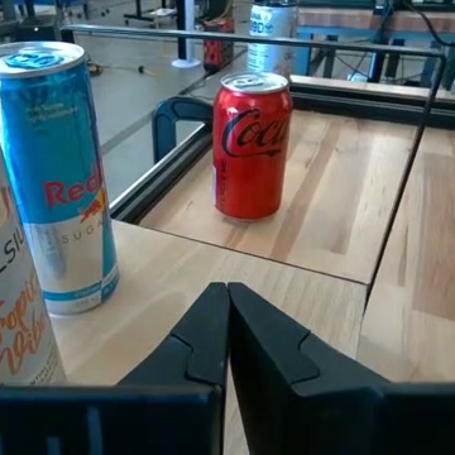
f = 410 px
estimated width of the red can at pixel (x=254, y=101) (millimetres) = 62
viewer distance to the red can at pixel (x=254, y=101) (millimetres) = 320
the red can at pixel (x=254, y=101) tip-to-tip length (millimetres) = 127
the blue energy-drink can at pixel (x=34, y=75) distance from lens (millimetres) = 163
